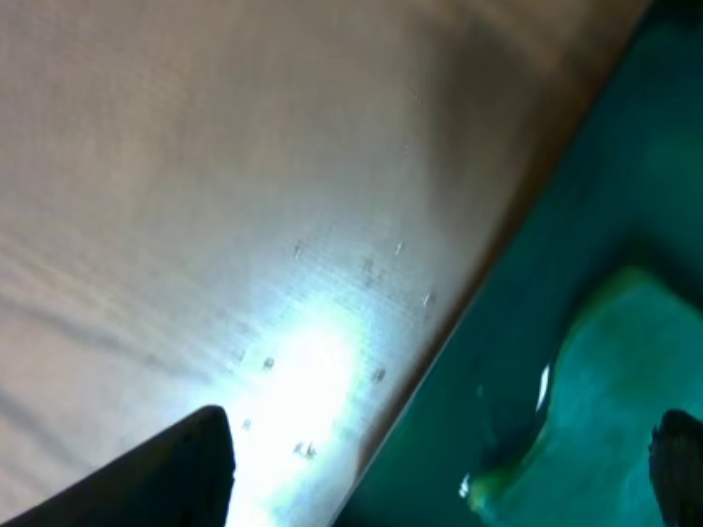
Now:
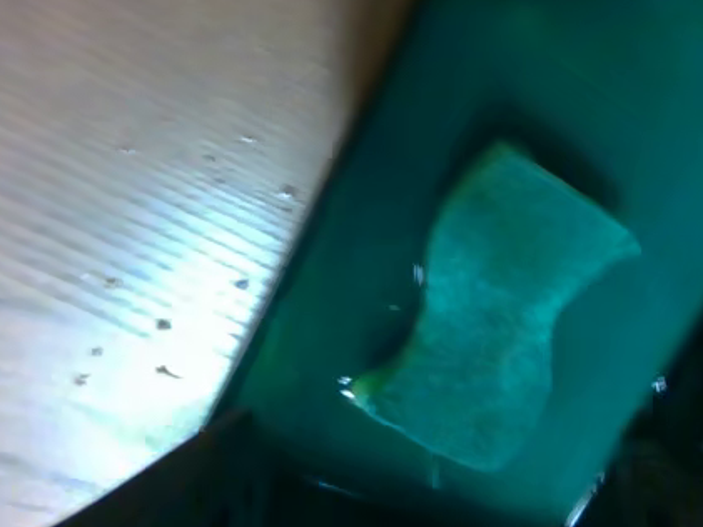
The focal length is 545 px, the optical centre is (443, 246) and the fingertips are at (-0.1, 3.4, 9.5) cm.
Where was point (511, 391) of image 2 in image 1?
[629, 514]
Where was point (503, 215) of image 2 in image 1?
[631, 340]
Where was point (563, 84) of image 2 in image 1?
[697, 217]
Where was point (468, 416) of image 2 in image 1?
out of view
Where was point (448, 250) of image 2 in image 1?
[575, 369]
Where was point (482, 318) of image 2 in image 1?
[604, 438]
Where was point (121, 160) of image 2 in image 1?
[295, 258]
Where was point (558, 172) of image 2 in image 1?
[690, 298]
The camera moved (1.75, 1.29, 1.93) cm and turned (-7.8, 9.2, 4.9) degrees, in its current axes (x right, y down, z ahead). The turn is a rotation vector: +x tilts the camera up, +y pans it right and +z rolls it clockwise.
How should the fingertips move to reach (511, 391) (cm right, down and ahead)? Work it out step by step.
Match in image 1: (629, 514)
Lens distortion: small
With the camera's turn undone = (629, 514) rotated by (7.8, -9.2, -4.9) degrees = (546, 407)
Shift in x = 546 − 511 = 35 px
Pixels from centre = 546 − 443 = 103 px
Depth = (focal length × move right − pixels from centre × move ahead) ÷ shift = (545 × 1.75 − 103 × 1.93) ÷ 35 = (953.75 − 198.79) ÷ 35 = 754.96 ÷ 35 = 21.6 cm
Right of the camera = (x − centre x) × depth ÷ focal length = (511 − 443) × 21.6 ÷ 545 = 2.7 cm
Down from the camera = (y − centre y) × depth ÷ focal length = (391 − 246) × 21.6 ÷ 545 = 5.7 cm
Offset = (right, down, depth) − fingertips = (2.7, 5.7, 21.6) − (-0.1, 3.4, 9.5) = (2.8, 2.3, 12.1) cm
Between the fingers? no
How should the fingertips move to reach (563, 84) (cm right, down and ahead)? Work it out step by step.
Match in image 1: (697, 217)
Lens distortion: small
With the camera's turn undone = (697, 217) rotated by (7.8, -9.2, -4.9) degrees = (594, 128)
Shift in y = 128 − 84 = 44 px
Pixels from centre = 128 − 246 = -118 px
Depth = (focal length × move down − pixels from centre × move ahead) ÷ shift = (545 × 1.29 − (-118) × 1.93) ÷ 44 = (703.05 − (-227.74)) ÷ 44 = 930.79 ÷ 44 = 21.2 cm
Right of the camera = (x − centre x) × depth ÷ focal length = (563 − 443) × 21.2 ÷ 545 = 4.7 cm
Down from the camera = (y − centre y) × depth ÷ focal length = (84 − 246) × 21.2 ÷ 545 = -6.3 cm
Offset = (right, down, depth) − fingertips = (4.7, -6.3, 21.2) − (-0.1, 3.4, 9.5) = (4.8, -9.7, 11.7) cm
Between the fingers? no
